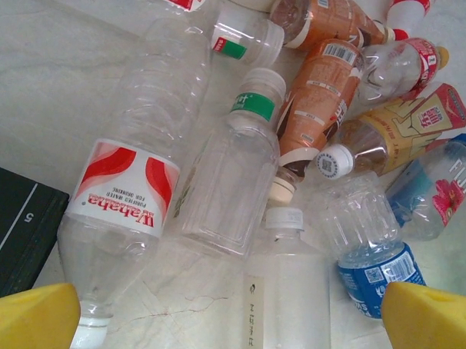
Operator: Looking at the front of a transparency of this image, is the blue-labelled bottle seen at <359, 224> on the right or left of the white-labelled bottle seen at <110, 231>?
Robot: right
Operator: Which direction, right or left as seen by the camera, moves the white-labelled bottle seen at <110, 231> horizontally farther from the blue-labelled bottle seen at <359, 224>?
Robot: left
